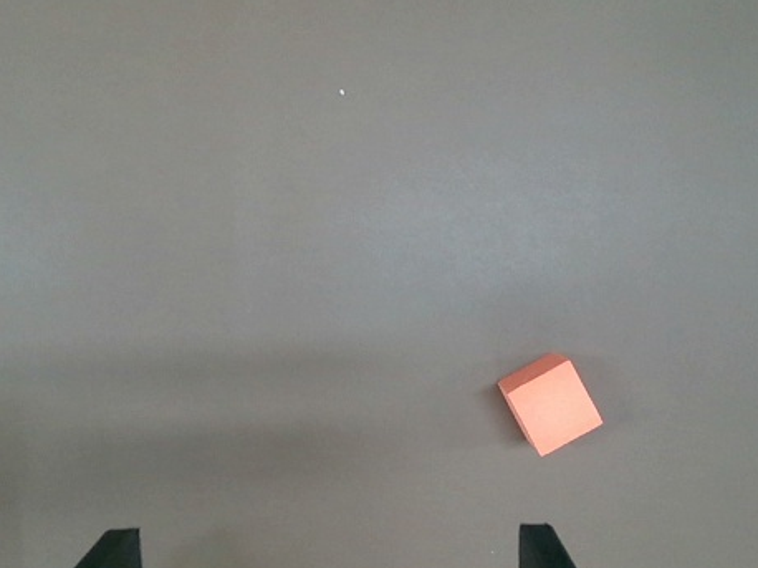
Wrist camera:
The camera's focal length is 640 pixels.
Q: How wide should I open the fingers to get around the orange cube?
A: 6.4 cm.
